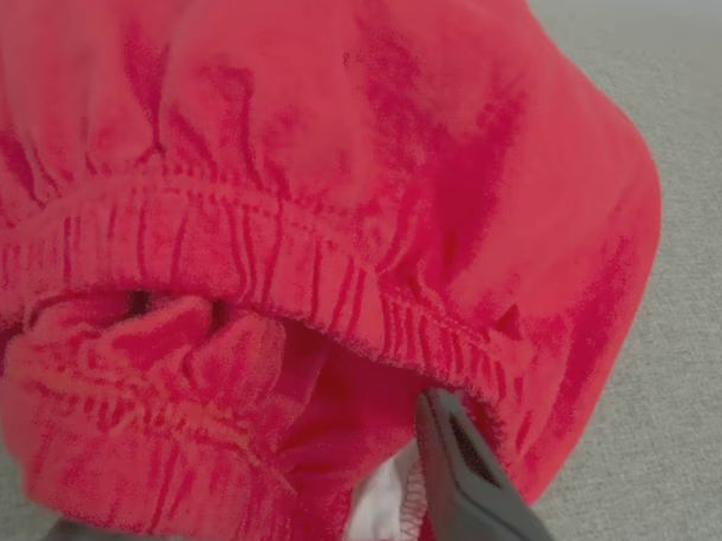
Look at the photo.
Question: depth from camera for the surface at column 684, row 195
Give it in m. A rough figure will do. Just the number.
Answer: 0.23

Question: Judging by depth only, is the surface at column 602, row 463 nearer to the viewer than the surface at column 480, row 506? True or false?
Answer: false

Question: What's the distance from my viewpoint to the surface at column 662, row 292? Give it in m. A rough figure will do. Just the number.
Answer: 0.20

Question: Is the surface at column 591, row 496 nearer than 0.3 m to the camera or not? True or false?
Answer: true

Question: From the surface at column 480, row 506, how far is the surface at column 662, row 292? Give it in m. A rough figure will do. Just the number.
Answer: 0.15

Question: please estimate depth for the surface at column 573, row 14
Give it in m. A rough figure will do. Just the number.
Answer: 0.27

Question: What's the depth to the surface at column 470, row 460? Give it in m. A rough figure will do. Just the number.
Answer: 0.09

